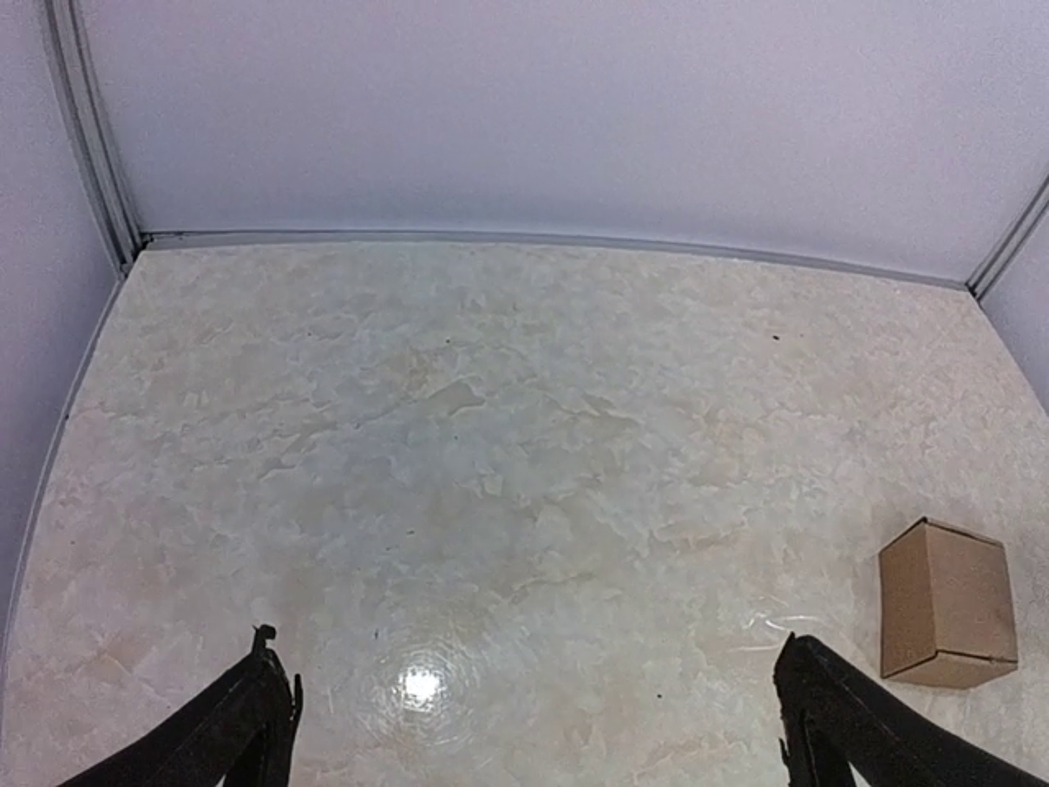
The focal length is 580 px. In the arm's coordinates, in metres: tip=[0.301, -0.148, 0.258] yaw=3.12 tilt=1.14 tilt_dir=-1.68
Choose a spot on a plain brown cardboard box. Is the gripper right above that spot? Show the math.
Plain brown cardboard box: pixel (948, 630)
Where the gripper would land: (457, 753)
Error right in the image ≈ 0.326 m
Error up in the image ≈ 0.038 m
Image right, in the arm's axes = (cos(yaw), sin(yaw)) = (cos(3.12), sin(3.12)) = (-1.000, 0.022)
Image up, in the arm's axes = (-sin(yaw), cos(yaw)) = (-0.022, -1.000)
Move = error right · image right + error up · image up = 0.326 · (-1.000, 0.022) + 0.038 · (-0.022, -1.000) = (-0.327, -0.031) m
New position = tip + move = (0.301, -0.148) + (-0.327, -0.031) = (-0.026, -0.179) m
Length of the move = √((-0.327)² + (-0.031)²) = 0.328 m
Lined up (within 0.02 m)? 0.328 ≥ 0.02, so no
